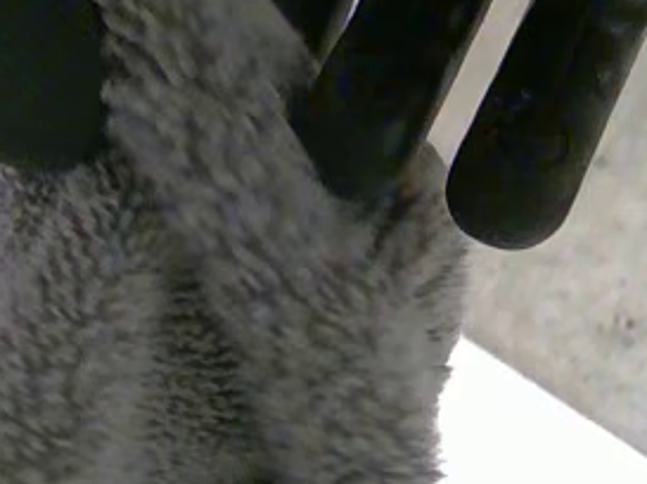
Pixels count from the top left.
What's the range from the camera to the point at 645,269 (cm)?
69.1 cm
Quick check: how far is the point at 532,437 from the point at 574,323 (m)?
0.101 m
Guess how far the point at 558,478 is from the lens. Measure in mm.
639 mm
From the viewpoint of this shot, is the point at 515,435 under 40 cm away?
nope
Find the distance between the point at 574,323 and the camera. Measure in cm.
71.6 cm
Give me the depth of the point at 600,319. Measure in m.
0.709 m
